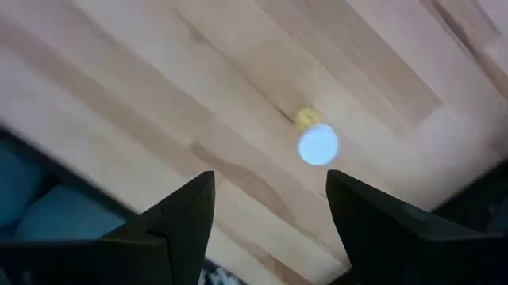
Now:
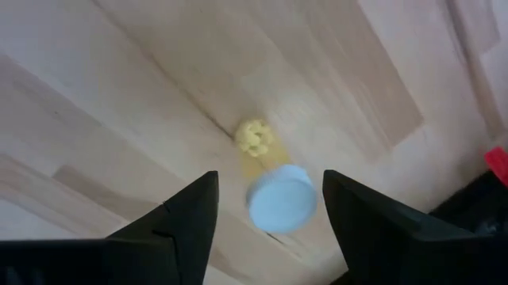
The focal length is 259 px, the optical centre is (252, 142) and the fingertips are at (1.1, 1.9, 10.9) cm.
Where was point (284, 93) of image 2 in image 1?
[324, 89]
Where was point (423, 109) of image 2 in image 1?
[440, 94]
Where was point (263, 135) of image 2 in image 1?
[312, 117]
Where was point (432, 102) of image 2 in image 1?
[448, 88]
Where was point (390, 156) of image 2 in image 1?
[417, 132]
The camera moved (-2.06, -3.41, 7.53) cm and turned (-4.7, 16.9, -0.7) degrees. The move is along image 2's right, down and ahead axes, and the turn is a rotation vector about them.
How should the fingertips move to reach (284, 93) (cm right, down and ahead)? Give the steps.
Match in image 1: (324, 89)
Lens distortion: small
Without the rotation = (324, 89) rotated by (4.7, -16.9, 0.7) degrees = (247, 69)
Parallax in x = 247 − 284 = -37 px
Pixels from centre = 247 − 252 = -5 px
Depth = (focal length × move right − pixels from centre × move ahead) / parallax = (259 × (-2.06) − (-5) × 7.53) / (-37) = (-533.54 − (-37.65)) / (-37) = -495.89 / (-37) = 13.4 cm
Right of the camera = (x − centre x) × depth / focal length = (284 − 252) × 13.4 / 259 = 1.7 cm
Down from the camera = (y − centre y) × depth / focal length = (93 − 142) × 13.4 / 259 = -2.5 cm
From the fingertips = (right, down, depth) − fingertips = (1.7, -2.5, 13.4) − (1.1, 1.9, 10.9) = (0.6, -4.4, 2.5) cm
If I closed now, would that point be between the fingertips? no
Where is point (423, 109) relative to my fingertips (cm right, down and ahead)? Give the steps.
Match in image 1: (440, 94)
Lens distortion: small
Without the rotation = (440, 94) rotated by (4.7, -16.9, 0.7) degrees = (344, 82)
Parallax in x = 344 − 423 = -79 px
Pixels from centre = 344 − 252 = 92 px
Depth = (focal length × move right − pixels from centre × move ahead) / parallax = (259 × (-2.06) − 92 × 7.53) / (-79) = (-533.54 − 692.76) / (-79) = -1226.3 / (-79) = 15.5 cm
Right of the camera = (x − centre x) × depth / focal length = (423 − 252) × 15.5 / 259 = 10.2 cm
Down from the camera = (y − centre y) × depth / focal length = (109 − 142) × 15.5 / 259 = -2.0 cm
From the fingertips = (right, down, depth) − fingertips = (10.2, -2.0, 15.5) − (1.1, 1.9, 10.9) = (9.1, -3.9, 4.6) cm
If I closed now, would that point be between the fingertips? no
